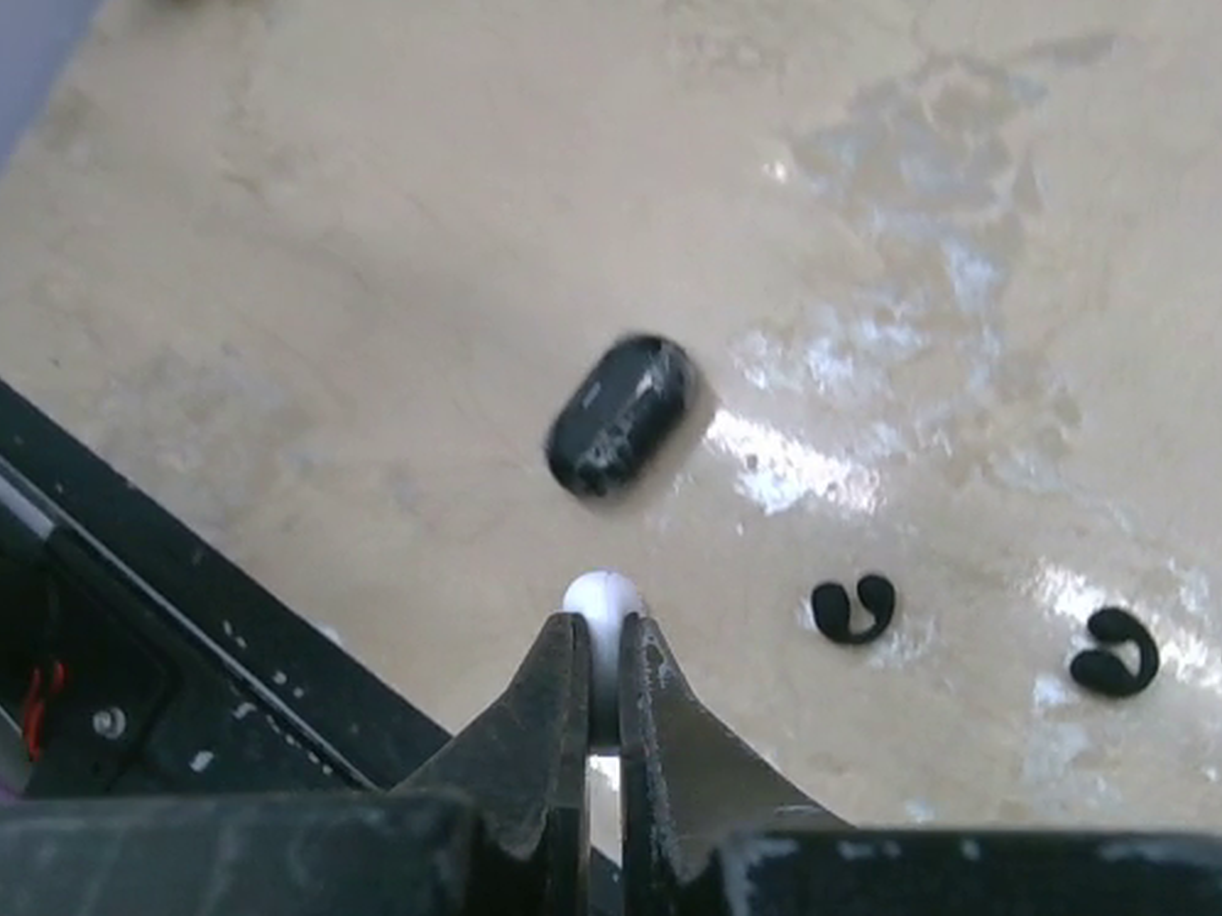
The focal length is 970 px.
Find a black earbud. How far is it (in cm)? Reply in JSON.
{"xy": [1100, 672], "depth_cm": 27.9}
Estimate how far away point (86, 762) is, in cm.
42.7
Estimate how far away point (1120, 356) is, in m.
0.31
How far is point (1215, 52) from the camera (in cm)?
31.8
